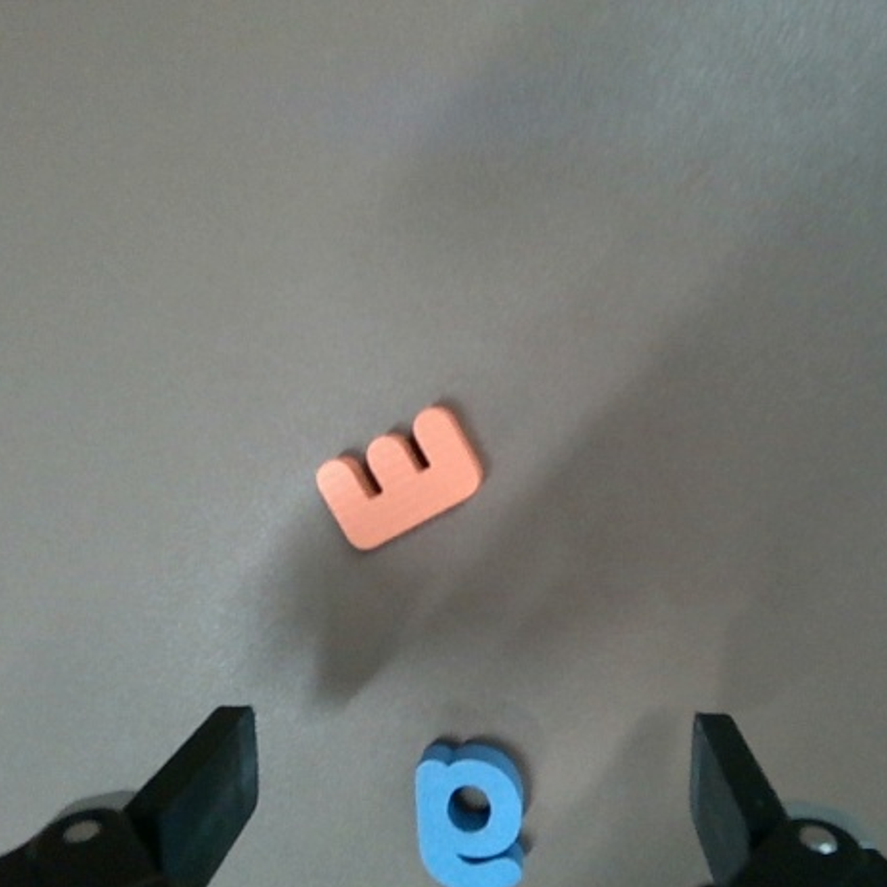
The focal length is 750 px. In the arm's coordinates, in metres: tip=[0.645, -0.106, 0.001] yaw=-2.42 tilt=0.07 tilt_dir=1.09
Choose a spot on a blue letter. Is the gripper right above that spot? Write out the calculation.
Blue letter: at (470, 847)
Spot straight below the gripper: (476, 740)
Offset right in the picture ~ -0.003 m
Offset up in the picture ~ -0.024 m
Picture right, in the arm's axes = (cos(yaw), sin(yaw)) = (cos(-2.42), sin(-2.42)) = (-0.751, -0.661)
Picture up, in the arm's axes = (-sin(yaw), cos(yaw)) = (0.661, -0.751)
Move = offset right * picture right + offset up * picture up = -0.003 * (-0.751, -0.661) + (-0.024) * (0.661, -0.751) = (-0.014, 0.020) m
Target = tip + move = (0.645, -0.106) + (-0.014, 0.020) = (0.631, -0.086) m
Length of the move = sqrt((-0.014)**2 + 0.020**2) = 0.024 m
Lined up (within 0.02 m)? 0.024 >= 0.02, so no
